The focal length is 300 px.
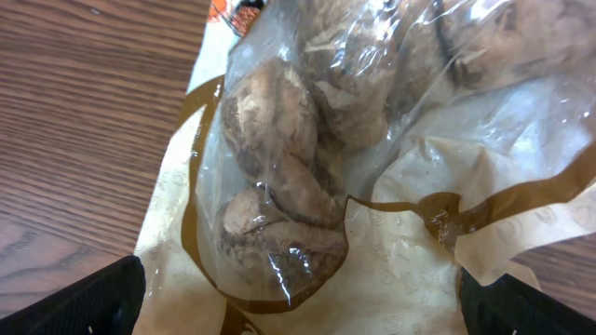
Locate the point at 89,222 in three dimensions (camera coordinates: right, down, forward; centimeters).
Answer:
(-9.6, 2.5, 13.7)

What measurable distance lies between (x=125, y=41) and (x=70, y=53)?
0.029 meters

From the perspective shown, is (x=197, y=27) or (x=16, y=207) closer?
(x=197, y=27)

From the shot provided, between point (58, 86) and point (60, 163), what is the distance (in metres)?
0.035

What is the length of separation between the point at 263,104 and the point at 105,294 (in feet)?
0.210

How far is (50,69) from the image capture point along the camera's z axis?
0.451ft

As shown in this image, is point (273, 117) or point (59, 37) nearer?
point (273, 117)

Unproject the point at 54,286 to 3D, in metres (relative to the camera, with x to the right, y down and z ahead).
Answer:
(-0.116, 0.056, 0.142)

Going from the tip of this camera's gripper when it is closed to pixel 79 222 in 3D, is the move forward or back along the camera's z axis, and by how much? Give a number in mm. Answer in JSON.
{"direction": "forward", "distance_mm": 43}

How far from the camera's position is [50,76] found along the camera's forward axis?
13.7 cm

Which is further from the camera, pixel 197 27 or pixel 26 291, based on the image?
pixel 26 291

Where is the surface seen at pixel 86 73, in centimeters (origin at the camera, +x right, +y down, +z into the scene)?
(-9.5, -4.3, 13.4)

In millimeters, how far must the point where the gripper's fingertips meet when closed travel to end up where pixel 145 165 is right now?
82

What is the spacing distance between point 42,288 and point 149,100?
10.6 centimetres

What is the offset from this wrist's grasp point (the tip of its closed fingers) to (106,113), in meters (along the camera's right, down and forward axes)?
(-0.084, -0.058, 0.037)

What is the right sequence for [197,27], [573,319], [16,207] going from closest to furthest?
[573,319] → [197,27] → [16,207]

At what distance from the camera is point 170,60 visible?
126 mm

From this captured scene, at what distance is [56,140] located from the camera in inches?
5.45

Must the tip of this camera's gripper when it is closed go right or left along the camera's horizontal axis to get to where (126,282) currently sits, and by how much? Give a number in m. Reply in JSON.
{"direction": "left", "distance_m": 0.046}

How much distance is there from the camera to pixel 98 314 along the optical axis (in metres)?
0.072

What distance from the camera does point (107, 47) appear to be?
0.431 feet

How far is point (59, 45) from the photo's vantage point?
0.136m

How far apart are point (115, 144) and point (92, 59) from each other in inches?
1.56

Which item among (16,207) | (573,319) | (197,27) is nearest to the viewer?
(573,319)

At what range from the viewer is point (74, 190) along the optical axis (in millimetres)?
138

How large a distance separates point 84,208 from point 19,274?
51 mm

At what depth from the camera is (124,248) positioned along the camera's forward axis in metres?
0.134
